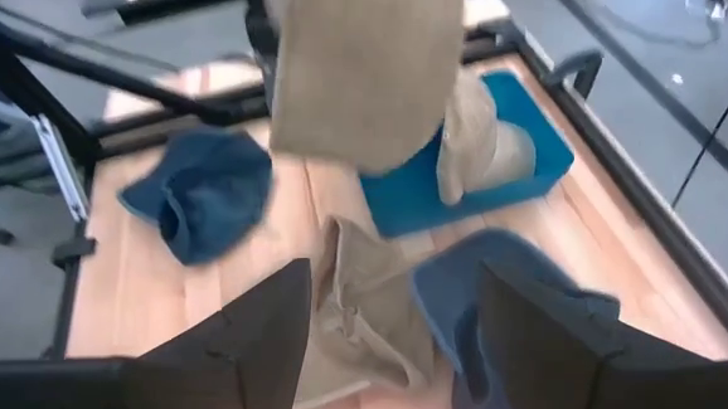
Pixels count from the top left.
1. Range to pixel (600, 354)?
Approximately 0.061 m
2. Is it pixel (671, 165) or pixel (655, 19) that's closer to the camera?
Pixel (671, 165)
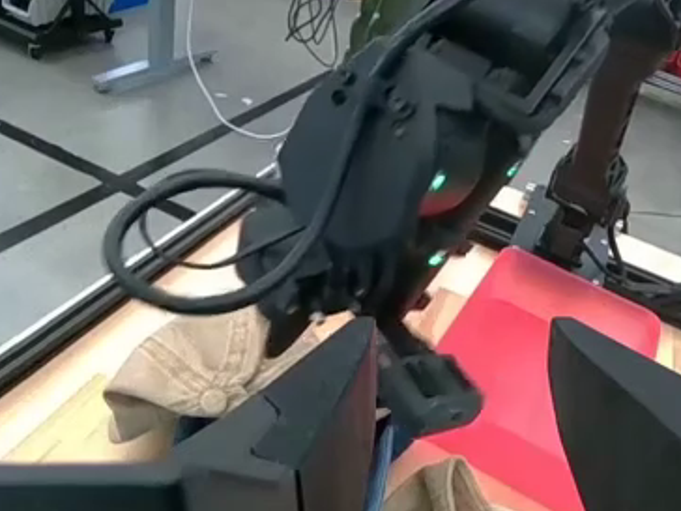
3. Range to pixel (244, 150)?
Approximately 2.631 m
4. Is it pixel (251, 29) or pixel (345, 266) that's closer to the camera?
Pixel (345, 266)
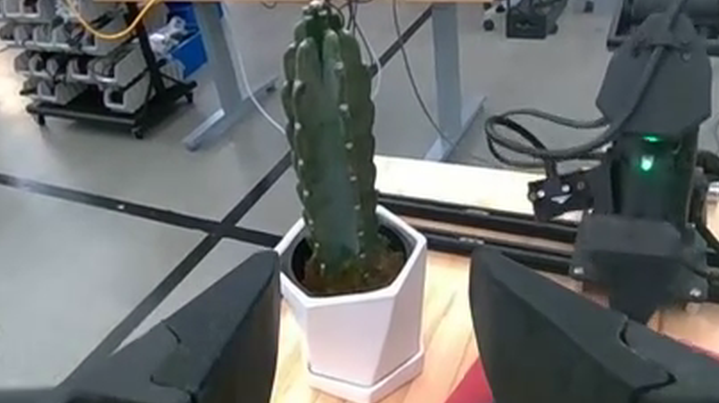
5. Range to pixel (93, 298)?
Approximately 2.065 m
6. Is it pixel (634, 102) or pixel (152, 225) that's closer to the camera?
Pixel (634, 102)
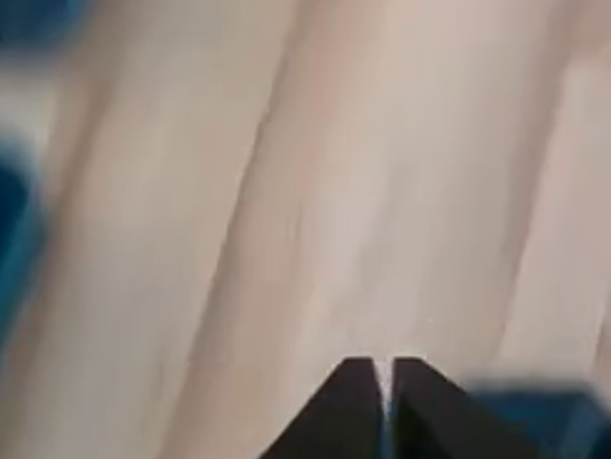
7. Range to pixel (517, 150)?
Approximately 0.408 m
